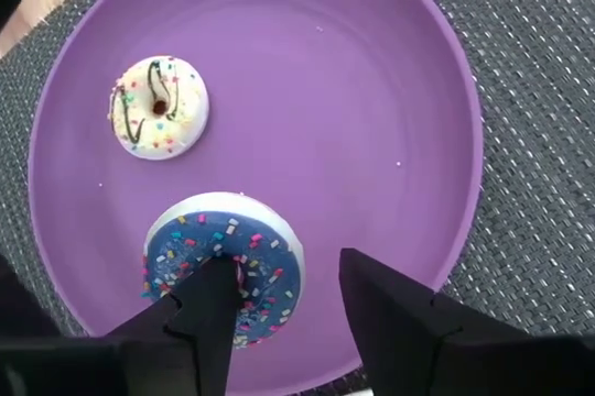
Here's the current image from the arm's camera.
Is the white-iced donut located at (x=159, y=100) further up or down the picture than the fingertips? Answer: The white-iced donut located at (x=159, y=100) is further up in the picture.
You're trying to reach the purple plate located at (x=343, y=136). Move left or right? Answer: Easy: right.
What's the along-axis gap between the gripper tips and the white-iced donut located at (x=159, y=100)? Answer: Approximately 71 millimeters.
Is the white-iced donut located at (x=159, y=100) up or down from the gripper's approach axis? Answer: It's up.
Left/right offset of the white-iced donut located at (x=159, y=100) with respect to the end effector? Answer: It comes to 54 millimeters to the left.
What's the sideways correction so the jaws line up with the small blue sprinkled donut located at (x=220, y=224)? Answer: 19 millimeters to the left, roughly.
